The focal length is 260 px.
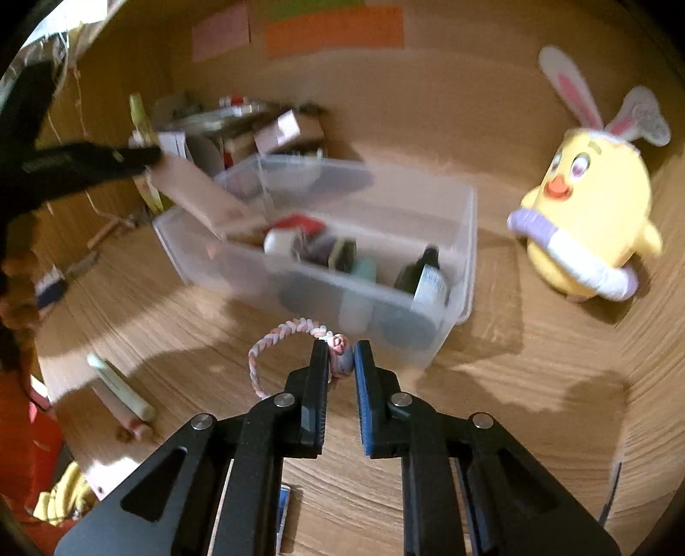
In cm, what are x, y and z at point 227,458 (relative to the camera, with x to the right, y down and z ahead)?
(-3.2, 5.1, 6.0)

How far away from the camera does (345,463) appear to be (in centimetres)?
13.5

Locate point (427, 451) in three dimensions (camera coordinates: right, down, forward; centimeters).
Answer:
(2.2, 4.1, 5.2)

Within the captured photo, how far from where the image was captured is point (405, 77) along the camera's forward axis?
0.249m

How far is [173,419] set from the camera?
5.96 inches

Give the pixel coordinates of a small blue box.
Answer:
(283, 509)

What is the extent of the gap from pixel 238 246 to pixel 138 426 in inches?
6.10

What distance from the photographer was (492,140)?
0.255m

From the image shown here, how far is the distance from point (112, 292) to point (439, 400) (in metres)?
0.381

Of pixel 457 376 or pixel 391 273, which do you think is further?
pixel 391 273

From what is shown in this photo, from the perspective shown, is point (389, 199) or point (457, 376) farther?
point (389, 199)

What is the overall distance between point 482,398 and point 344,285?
12.9 cm

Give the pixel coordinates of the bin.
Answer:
(467,223)

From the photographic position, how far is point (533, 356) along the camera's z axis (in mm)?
171

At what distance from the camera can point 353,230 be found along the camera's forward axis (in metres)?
0.296

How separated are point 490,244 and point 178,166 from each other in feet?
1.052

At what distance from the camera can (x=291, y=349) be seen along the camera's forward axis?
196 mm

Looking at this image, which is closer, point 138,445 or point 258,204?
point 138,445

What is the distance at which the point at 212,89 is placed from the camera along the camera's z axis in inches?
13.81
